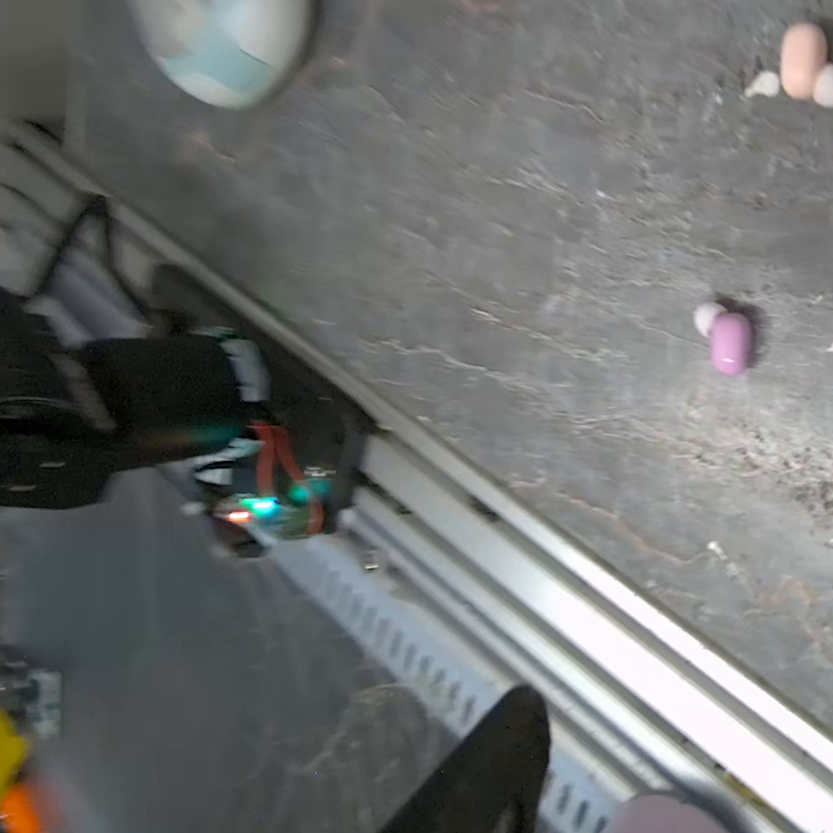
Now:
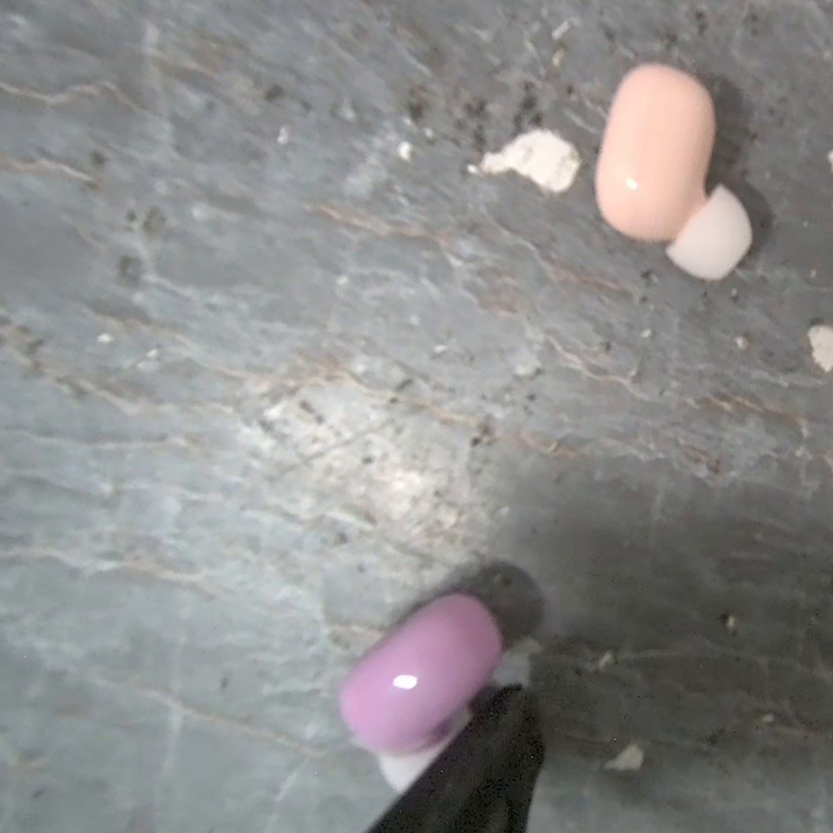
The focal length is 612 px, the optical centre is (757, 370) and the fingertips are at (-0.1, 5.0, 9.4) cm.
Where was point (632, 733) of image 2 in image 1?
out of view
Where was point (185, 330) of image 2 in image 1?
[660, 190]
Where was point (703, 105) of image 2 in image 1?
[817, 32]
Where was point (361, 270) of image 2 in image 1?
[710, 151]
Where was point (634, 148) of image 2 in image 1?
[791, 62]
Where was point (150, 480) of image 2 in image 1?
[655, 249]
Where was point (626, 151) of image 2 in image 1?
[788, 65]
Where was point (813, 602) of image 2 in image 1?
out of view
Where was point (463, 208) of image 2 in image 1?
[741, 114]
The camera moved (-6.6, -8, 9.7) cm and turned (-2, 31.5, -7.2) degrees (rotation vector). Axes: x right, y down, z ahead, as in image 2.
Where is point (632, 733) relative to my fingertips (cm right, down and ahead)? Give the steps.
In image 1: out of view, so can't triangulate
Depth: about 10.2 cm
Right of the camera: about -2.1 cm
Down from the camera: about 5.7 cm
Offset = (right, down, depth) - fingertips = (-2.1, 5.7, 10.2) - (-0.1, 5.0, 9.4) = (-2.0, 0.7, 0.8) cm
Between the fingers? yes
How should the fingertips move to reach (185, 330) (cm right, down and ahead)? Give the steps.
In image 1: (660, 190)
Lens distortion: small, but non-square pixels can throw off triangulation
Depth: about 8.6 cm
Right of the camera = (x - centre x) * depth / focal length = (185 - 757) * 8.6 / 612 = -8.0 cm
Down from the camera = (y - centre y) * depth / focal length = (330 - 370) * 8.6 / 612 = -0.6 cm
Offset = (right, down, depth) - fingertips = (-8.0, -0.6, 8.6) - (-0.1, 5.0, 9.4) = (-7.9, -5.6, -0.8) cm
Between the fingers? no
